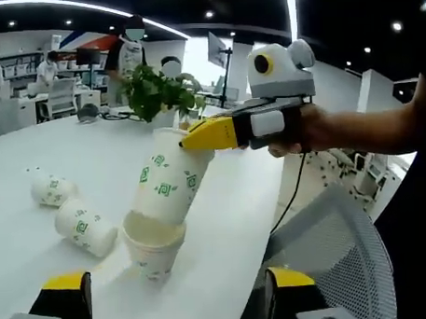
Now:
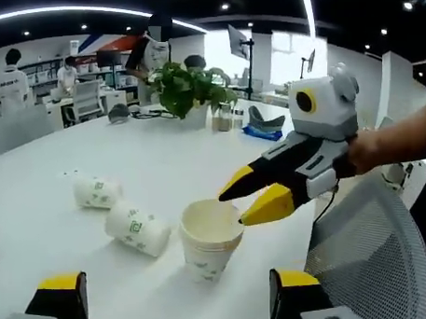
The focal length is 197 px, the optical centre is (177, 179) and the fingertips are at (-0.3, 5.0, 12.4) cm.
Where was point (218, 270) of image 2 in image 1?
[161, 271]
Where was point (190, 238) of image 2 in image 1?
[130, 240]
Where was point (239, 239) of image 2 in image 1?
[180, 242]
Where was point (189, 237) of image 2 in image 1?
[129, 239]
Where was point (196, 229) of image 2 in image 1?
[135, 232]
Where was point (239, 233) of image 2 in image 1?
[179, 236]
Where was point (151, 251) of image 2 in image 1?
[96, 251]
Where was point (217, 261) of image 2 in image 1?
[156, 263]
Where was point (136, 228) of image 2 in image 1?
[82, 228]
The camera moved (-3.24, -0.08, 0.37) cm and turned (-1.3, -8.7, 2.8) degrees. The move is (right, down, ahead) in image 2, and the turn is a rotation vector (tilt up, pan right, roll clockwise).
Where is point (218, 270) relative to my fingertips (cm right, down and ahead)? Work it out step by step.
In image 1: (161, 271)
Lens distortion: too large to triangulate
Estimated depth ≈ 22.3 cm
Right of the camera ≈ 5.1 cm
Down from the camera ≈ 11.2 cm
Offset = (right, down, depth) - fingertips = (5.1, 11.2, 22.3) - (-0.3, 5.0, 12.4) = (5.4, 6.2, 9.9) cm
Between the fingers? no
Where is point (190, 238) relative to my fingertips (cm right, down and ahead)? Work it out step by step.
In image 1: (130, 240)
Lens distortion: too large to triangulate
Estimated depth ≈ 19.4 cm
Right of the camera = (x - centre x) · depth / focal length = (190 - 177) · 19.4 / 197 = 1.3 cm
Down from the camera = (y - centre y) · depth / focal length = (238 - 179) · 19.4 / 197 = 5.8 cm
Offset = (right, down, depth) - fingertips = (1.3, 5.8, 19.4) - (-0.3, 5.0, 12.4) = (1.6, 0.8, 7.0) cm
Between the fingers? no
